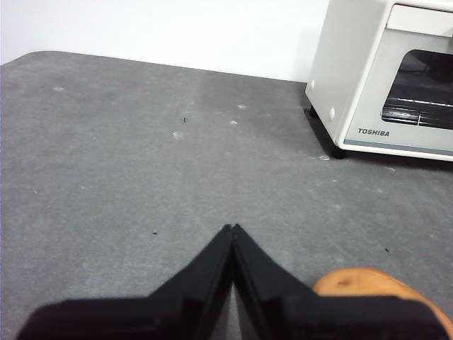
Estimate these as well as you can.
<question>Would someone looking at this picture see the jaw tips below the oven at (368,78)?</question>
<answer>Yes.</answer>
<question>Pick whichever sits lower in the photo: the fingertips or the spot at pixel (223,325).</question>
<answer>The spot at pixel (223,325).</answer>
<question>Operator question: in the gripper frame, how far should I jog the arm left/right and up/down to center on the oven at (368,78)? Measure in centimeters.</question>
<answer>Right 15.5 centimeters; up 4.0 centimeters.</answer>
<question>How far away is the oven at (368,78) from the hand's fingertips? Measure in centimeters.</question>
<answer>~32.0 centimeters.</answer>
